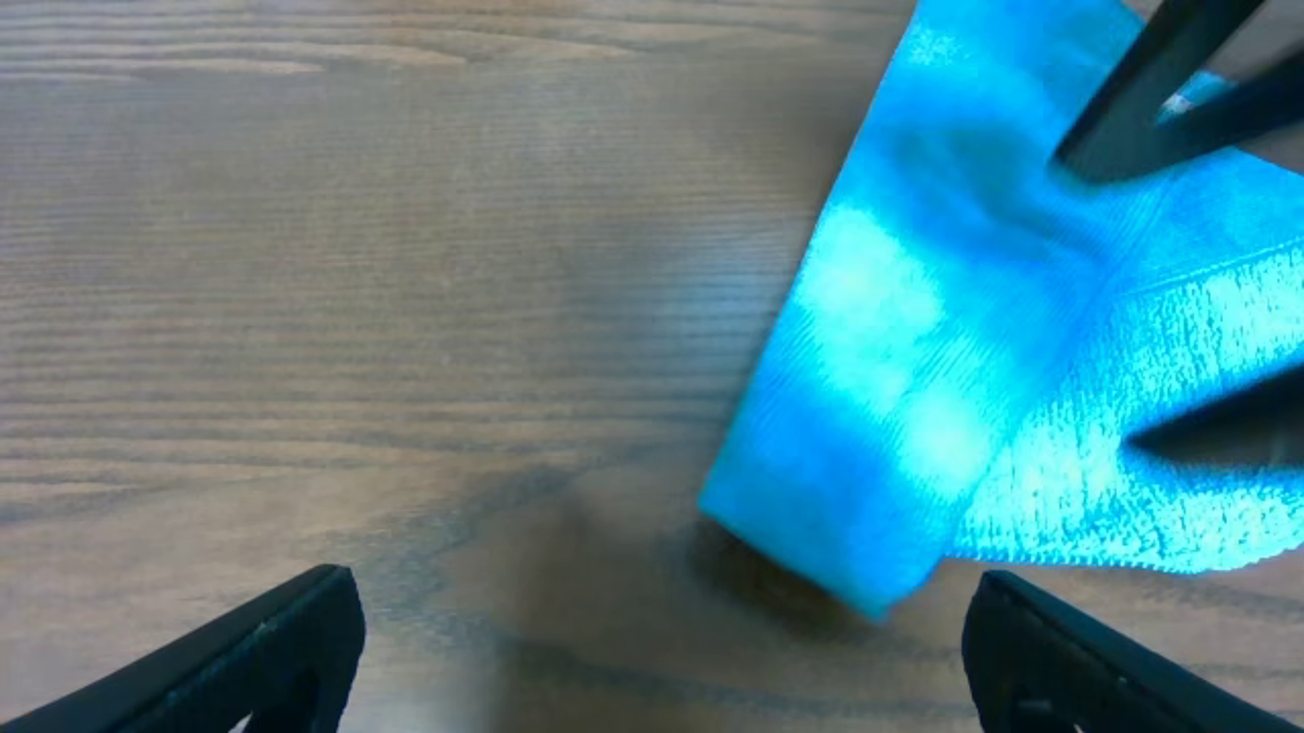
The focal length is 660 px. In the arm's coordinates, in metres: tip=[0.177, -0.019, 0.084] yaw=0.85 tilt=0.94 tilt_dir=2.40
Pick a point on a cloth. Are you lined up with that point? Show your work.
Cloth: at (1029, 308)
Going straight down, the gripper lands at: (643, 655)
Gap right in the image ≈ 0.130 m
Gap up in the image ≈ 0.107 m
Image right, in the arm's axes = (cos(yaw), sin(yaw)) = (cos(0.85), sin(0.85)) = (0.660, 0.751)
Image up, in the arm's axes = (-sin(yaw), cos(yaw)) = (-0.751, 0.660)
Move = gap right * image right + gap up * image up = 0.130 * (0.660, 0.751) + 0.107 * (-0.751, 0.660) = (0.005, 0.168) m
New position = tip + move = (0.177, -0.019) + (0.005, 0.168) = (0.182, 0.149) m
Length of the move = sqrt(0.005^2 + 0.168^2) = 0.168 m
Lined up (within 0.02 m)? 0.168 >= 0.02, so no
